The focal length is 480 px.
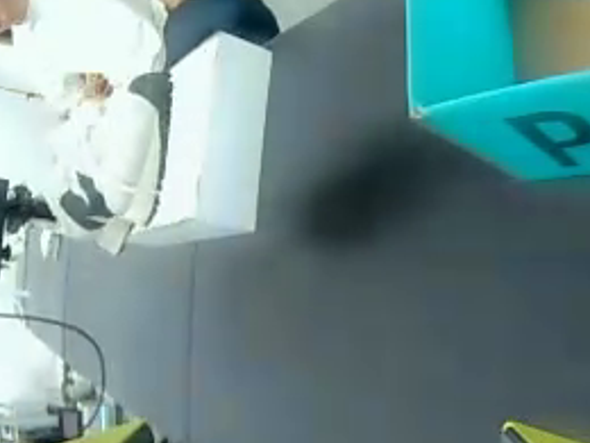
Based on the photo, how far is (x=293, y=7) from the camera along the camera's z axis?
2182 millimetres

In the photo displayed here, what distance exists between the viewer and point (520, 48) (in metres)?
0.382

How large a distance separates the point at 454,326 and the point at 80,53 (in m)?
1.520

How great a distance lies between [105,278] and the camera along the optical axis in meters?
1.283

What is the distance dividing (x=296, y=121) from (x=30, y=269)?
9.379 feet

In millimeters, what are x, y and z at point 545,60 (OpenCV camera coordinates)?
(215, -146, 362)

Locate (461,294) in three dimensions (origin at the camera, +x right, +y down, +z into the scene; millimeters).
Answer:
(149, 64, 409)

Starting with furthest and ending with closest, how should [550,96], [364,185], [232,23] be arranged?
[232,23] → [364,185] → [550,96]

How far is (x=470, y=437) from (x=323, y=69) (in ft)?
1.587

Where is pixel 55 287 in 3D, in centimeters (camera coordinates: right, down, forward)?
(-109.3, 27.8, 197.6)

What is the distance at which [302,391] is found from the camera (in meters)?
0.559

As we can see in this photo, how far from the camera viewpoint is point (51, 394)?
12.650 feet

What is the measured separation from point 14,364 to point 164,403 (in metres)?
3.756

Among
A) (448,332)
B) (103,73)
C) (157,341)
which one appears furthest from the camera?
(103,73)

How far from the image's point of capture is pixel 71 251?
1.753 metres

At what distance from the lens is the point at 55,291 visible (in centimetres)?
196.6

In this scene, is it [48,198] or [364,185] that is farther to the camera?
[364,185]

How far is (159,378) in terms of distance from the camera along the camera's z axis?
0.903 metres

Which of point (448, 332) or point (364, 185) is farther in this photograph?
point (364, 185)

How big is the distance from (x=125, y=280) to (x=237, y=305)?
54.8cm

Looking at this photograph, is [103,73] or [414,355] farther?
[103,73]

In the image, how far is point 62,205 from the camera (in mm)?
456

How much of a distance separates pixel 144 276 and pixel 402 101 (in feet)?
2.421
